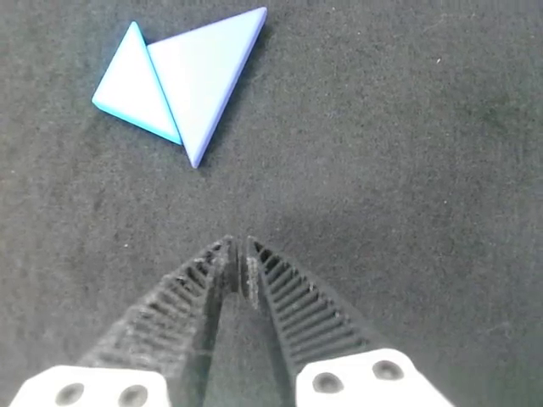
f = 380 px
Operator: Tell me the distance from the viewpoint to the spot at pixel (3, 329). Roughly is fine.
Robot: About 14 centimetres.
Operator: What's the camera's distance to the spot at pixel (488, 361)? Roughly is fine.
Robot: About 15 centimetres.
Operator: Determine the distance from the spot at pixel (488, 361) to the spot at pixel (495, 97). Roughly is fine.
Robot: About 11 centimetres.
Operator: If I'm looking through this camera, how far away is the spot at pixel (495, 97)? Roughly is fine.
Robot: About 17 centimetres.
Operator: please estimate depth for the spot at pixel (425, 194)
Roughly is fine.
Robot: About 16 centimetres.
